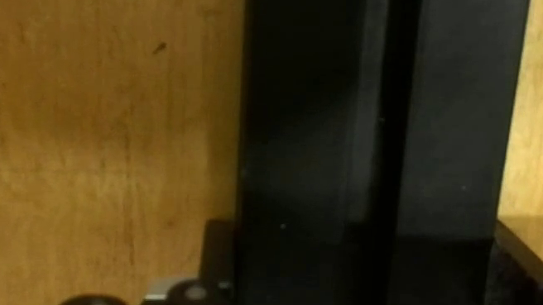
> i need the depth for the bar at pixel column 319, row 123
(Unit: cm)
13.9
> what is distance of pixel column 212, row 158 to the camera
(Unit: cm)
16.2
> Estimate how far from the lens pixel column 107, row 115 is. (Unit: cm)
15.7
